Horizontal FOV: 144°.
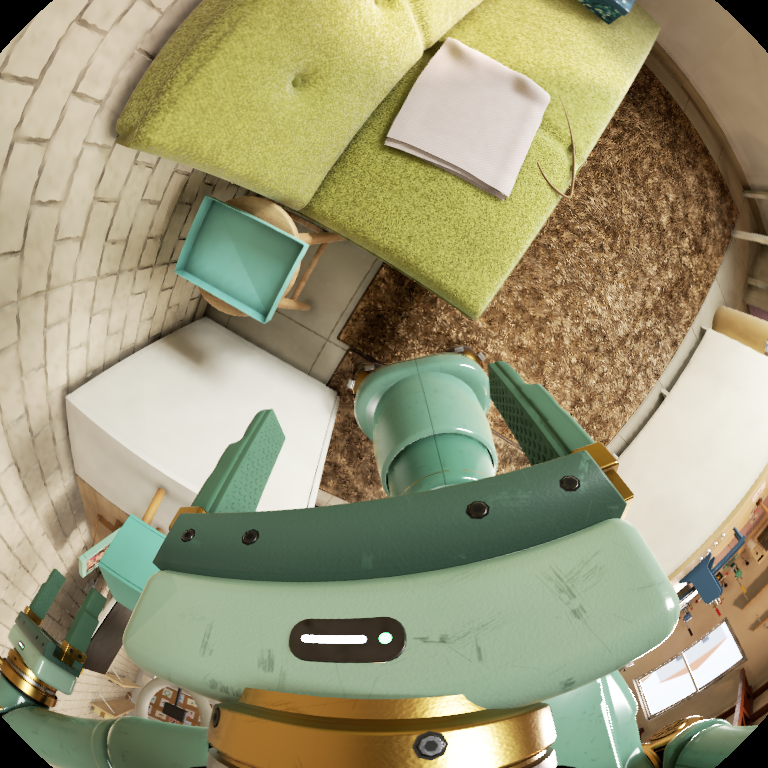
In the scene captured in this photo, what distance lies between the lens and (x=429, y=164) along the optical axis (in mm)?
587

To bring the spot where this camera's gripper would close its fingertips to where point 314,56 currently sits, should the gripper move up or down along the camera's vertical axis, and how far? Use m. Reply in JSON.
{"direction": "up", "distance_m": 0.578}

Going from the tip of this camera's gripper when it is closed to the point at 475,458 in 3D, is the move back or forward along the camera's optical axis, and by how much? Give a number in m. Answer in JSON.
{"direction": "forward", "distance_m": 0.496}

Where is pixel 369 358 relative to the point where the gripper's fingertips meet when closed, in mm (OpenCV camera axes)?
(-55, -110, 1046)

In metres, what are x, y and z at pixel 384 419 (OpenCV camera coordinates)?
(0.001, 0.098, 0.837)

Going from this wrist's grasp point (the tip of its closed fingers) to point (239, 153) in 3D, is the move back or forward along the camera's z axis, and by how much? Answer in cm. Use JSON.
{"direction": "forward", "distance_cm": 22.1}

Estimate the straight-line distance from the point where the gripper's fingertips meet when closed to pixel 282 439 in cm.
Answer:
5.6

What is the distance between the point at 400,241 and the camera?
67.6cm

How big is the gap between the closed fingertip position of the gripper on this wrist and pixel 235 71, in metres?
0.517

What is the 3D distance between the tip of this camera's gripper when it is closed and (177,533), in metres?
0.109

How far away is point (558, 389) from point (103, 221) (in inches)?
65.46

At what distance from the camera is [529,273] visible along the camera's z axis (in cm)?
103.3

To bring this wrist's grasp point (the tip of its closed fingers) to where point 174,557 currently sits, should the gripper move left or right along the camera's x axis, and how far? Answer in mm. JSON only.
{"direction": "left", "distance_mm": 50}

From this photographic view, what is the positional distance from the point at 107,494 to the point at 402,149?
1171 millimetres

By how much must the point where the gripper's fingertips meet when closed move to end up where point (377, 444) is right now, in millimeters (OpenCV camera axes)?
(-16, 156, 676)

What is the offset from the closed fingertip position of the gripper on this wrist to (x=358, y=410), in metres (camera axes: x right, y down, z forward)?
(-0.081, 0.076, 0.838)

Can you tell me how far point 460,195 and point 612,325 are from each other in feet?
3.341

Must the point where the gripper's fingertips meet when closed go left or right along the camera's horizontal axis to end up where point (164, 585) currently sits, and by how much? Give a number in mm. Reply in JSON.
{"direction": "left", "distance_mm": 48}

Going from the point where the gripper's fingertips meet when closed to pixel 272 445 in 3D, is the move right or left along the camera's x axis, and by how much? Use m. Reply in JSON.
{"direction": "left", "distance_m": 0.053}

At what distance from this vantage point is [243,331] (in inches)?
44.94
